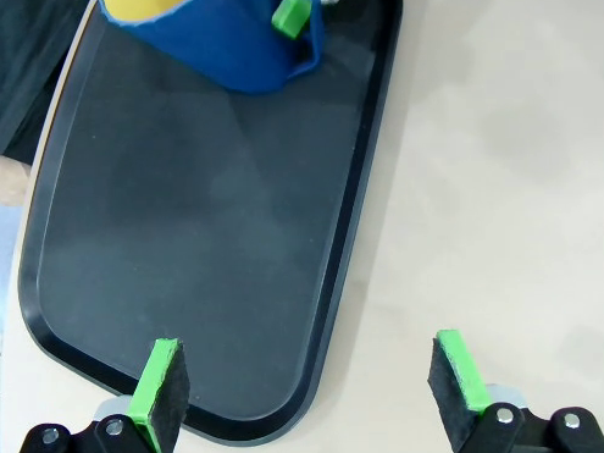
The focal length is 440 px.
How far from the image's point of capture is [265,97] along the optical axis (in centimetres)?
28.1

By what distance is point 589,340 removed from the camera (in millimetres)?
213

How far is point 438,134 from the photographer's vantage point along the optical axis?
0.250 meters

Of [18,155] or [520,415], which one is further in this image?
[18,155]

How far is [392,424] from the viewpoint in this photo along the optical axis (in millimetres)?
242

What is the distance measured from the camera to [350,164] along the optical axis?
260 mm

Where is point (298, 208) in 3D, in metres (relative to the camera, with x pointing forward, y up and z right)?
(0.267, 0.011, -0.002)

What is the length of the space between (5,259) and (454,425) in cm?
187.0

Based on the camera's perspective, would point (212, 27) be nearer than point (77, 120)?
Yes

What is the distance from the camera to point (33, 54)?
14.26 inches

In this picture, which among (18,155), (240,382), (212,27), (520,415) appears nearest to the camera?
(520,415)

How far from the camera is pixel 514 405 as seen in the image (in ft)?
0.297

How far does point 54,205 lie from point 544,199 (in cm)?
36.1

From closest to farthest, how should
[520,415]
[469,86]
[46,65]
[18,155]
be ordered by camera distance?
[520,415]
[469,86]
[46,65]
[18,155]

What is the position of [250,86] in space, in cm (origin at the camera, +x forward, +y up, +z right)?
(26.7, 8.8, -3.2)

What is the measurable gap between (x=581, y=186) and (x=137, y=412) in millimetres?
249

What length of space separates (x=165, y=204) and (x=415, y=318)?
0.180 m

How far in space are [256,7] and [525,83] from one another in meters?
0.164

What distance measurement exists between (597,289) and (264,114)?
233 millimetres

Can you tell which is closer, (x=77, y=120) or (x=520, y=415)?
(x=520, y=415)

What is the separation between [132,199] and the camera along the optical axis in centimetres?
30.4

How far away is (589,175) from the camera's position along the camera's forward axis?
0.725 feet

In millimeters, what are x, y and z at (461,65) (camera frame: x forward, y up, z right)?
(249, 100, 99)
